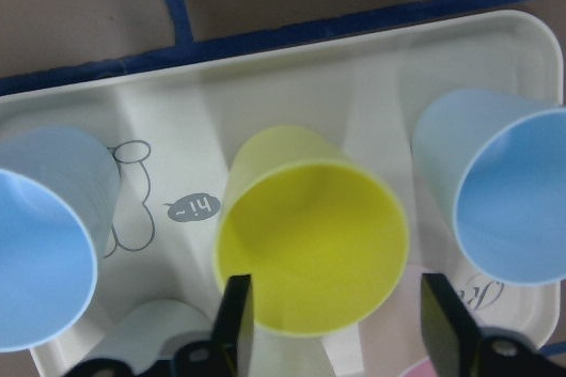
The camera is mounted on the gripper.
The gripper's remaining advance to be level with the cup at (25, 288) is 4.3 centimetres.
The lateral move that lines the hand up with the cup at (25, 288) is 12.6 centimetres to the left.
